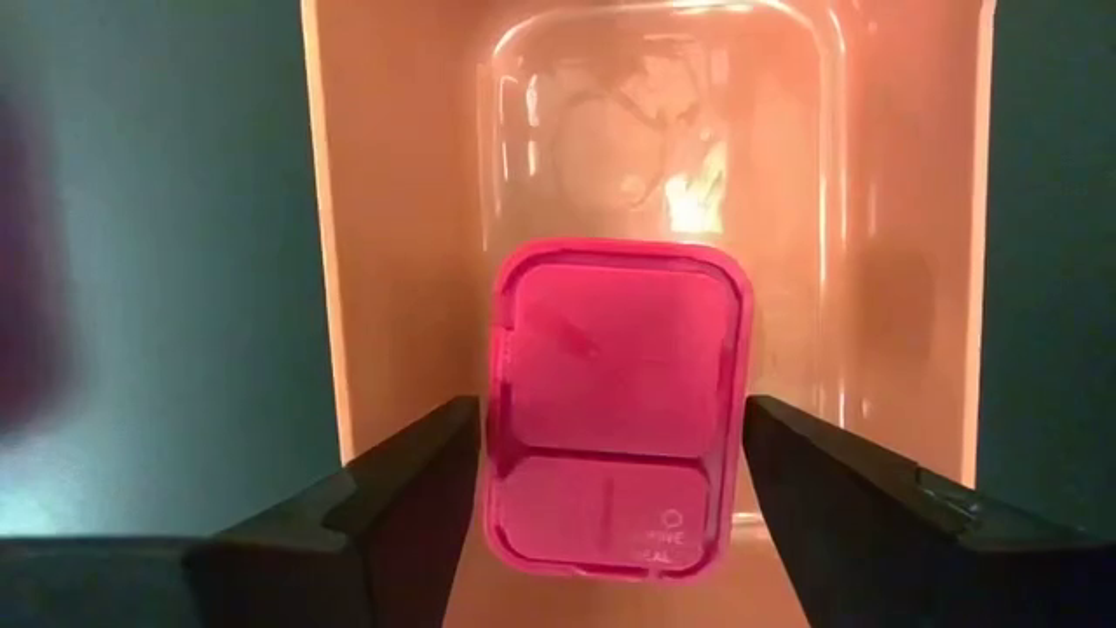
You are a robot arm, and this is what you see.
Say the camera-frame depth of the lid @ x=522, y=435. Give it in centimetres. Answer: 10.3 cm
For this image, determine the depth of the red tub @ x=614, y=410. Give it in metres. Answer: 0.102 m
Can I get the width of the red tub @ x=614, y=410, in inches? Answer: 1.8 in
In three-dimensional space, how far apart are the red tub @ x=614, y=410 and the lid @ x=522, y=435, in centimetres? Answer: 1.7 cm
